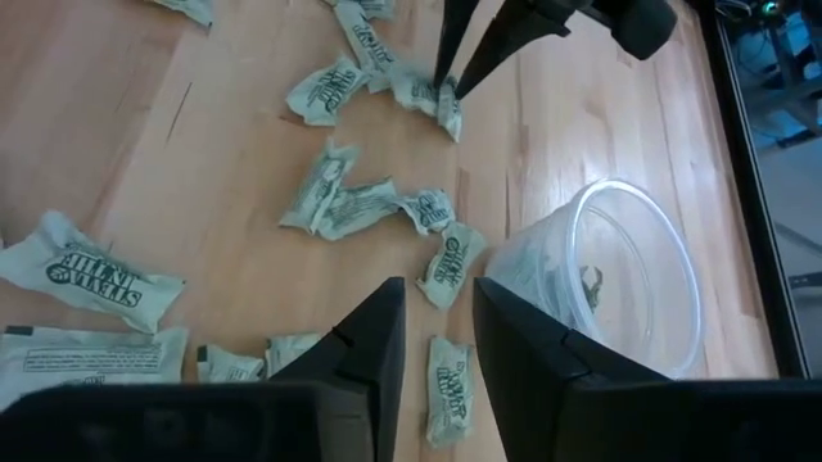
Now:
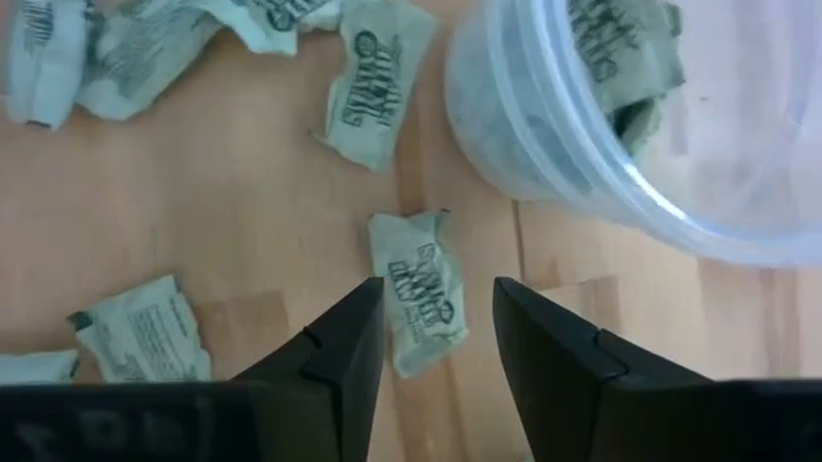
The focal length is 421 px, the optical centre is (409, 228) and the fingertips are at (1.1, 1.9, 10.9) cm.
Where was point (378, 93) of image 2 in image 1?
[452, 269]
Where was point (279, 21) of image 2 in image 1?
[424, 221]
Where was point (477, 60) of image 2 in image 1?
[504, 270]
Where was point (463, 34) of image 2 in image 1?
[503, 255]
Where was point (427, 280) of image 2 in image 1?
[455, 386]
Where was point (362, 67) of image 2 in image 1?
[447, 254]
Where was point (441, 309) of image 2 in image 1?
[460, 408]
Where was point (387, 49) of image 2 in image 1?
[461, 250]
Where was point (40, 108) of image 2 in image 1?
[313, 224]
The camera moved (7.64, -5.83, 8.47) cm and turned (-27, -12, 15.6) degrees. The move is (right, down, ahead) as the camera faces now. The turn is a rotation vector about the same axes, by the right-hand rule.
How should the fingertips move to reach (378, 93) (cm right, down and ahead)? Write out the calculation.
Same point in image 1: (452, 269)
Lens distortion: small
With the camera's turn undone = (452, 269) rotated by (27, 12, -15.6) degrees = (533, 33)
Parallax in x = 533 - 378 = 155 px
Pixels from centre = 533 - 409 = 124 px
Depth = (focal length * move right - pixels from centre * move ahead) / parallax = (421 * 7.64 - 124 * 8.47) / 155 = (3216.44 - 1050.28) / 155 = 2166.16 / 155 = 14.0 cm
Right of the camera = (x - centre x) * depth / focal length = (378 - 409) * 14.0 / 421 = -1.0 cm
Down from the camera = (y - centre y) * depth / focal length = (93 - 228) * 14.0 / 421 = -4.5 cm
Offset = (right, down, depth) - fingertips = (-1.0, -4.5, 14.0) - (1.1, 1.9, 10.9) = (-2.1, -6.4, 3.1) cm
Would closing now pinch that exact spot? no
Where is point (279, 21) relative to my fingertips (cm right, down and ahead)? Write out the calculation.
Same point in image 1: (424, 221)
Lens distortion: small
With the camera's turn undone = (424, 221) rotated by (27, 12, -15.6) degrees = (490, -16)
Parallax in x = 490 - 279 = 211 px
Pixels from centre = 490 - 409 = 81 px
Depth = (focal length * move right - pixels from centre * move ahead) / parallax = (421 * 7.64 - 81 * 8.47) / 211 = (3216.44 - 686.07) / 211 = 2530.37 / 211 = 12.0 cm
Right of the camera = (x - centre x) * depth / focal length = (279 - 409) * 12.0 / 421 = -3.7 cm
Down from the camera = (y - centre y) * depth / focal length = (21 - 228) * 12.0 / 421 = -5.9 cm
Offset = (right, down, depth) - fingertips = (-3.7, -5.9, 12.0) - (1.1, 1.9, 10.9) = (-4.8, -7.8, 1.1) cm
Would closing now pinch that exact spot? no
